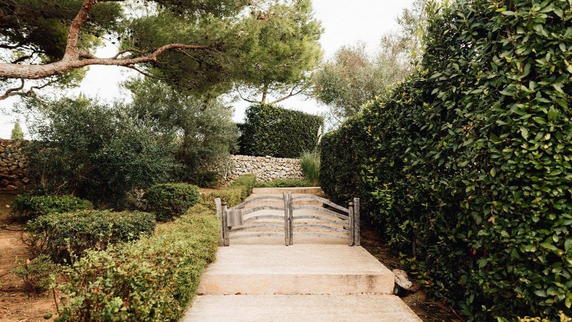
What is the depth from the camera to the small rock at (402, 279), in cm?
396.5
